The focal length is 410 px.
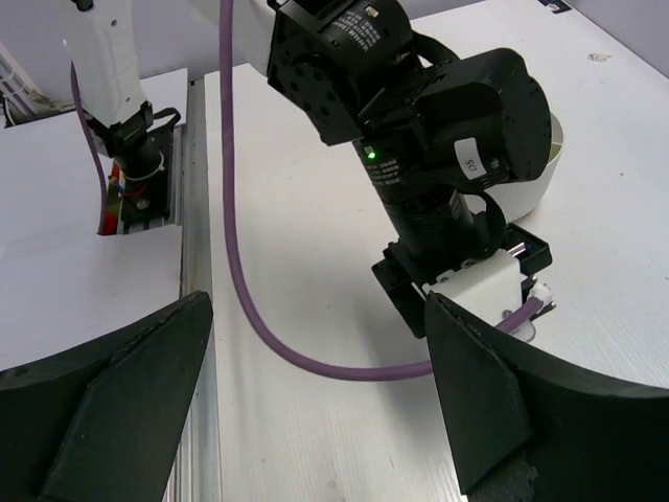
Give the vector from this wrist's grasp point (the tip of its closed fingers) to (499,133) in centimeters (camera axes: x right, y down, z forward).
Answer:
(9.0, -8.0, 5.8)

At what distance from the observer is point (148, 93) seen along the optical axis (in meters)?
0.79

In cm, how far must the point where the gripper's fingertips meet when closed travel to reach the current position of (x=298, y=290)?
33.7

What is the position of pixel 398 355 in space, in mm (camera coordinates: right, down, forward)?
(66, 100, 420)

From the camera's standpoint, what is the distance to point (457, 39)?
2.442 feet

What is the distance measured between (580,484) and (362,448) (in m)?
0.34

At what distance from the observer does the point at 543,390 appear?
0.223ft

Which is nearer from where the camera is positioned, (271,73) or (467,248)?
(271,73)

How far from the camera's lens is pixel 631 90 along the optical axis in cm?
59.3

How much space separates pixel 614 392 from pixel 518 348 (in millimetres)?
31

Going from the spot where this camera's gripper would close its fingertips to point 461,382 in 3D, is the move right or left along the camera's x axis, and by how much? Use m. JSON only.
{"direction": "right", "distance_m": 0.040}

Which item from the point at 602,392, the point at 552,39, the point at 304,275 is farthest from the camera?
the point at 552,39

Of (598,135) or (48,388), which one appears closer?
(48,388)

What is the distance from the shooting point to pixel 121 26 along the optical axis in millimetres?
413

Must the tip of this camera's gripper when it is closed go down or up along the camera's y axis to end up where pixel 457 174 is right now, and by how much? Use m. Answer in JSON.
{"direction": "up", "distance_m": 0.066}

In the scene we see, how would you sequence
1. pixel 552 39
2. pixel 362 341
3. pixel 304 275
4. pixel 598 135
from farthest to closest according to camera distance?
pixel 552 39, pixel 598 135, pixel 304 275, pixel 362 341

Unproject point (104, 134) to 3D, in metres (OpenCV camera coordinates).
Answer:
(-0.301, -0.161, 0.530)

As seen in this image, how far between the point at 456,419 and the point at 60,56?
95.2cm

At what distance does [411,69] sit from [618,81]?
0.53 meters

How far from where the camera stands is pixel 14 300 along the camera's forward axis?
0.54 metres

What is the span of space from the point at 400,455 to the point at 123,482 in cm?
32.2

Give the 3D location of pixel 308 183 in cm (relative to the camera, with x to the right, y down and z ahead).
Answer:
(-3.7, -10.5, 58.4)

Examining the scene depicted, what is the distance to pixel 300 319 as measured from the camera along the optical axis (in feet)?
1.51

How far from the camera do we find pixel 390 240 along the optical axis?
505 millimetres

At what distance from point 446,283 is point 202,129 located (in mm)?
576

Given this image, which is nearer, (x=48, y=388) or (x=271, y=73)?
(x=48, y=388)

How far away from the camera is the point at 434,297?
0.468 ft
